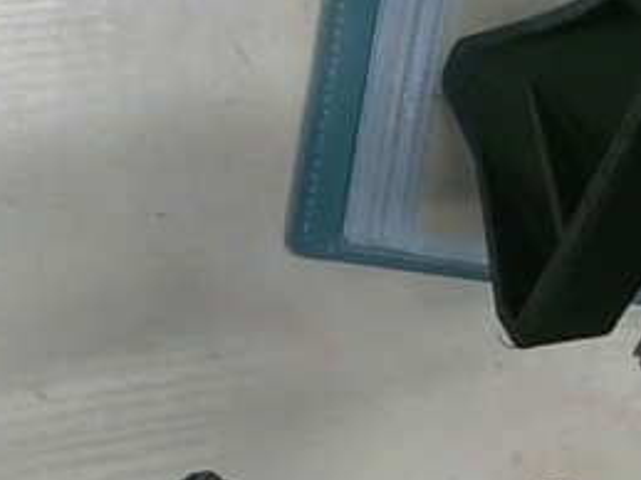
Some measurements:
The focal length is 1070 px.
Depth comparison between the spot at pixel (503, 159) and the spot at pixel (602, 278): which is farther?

the spot at pixel (503, 159)

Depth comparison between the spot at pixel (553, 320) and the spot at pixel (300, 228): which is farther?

the spot at pixel (300, 228)

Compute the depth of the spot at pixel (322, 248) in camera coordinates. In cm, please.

26.0 cm

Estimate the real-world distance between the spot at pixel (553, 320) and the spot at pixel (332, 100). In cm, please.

9.0 cm

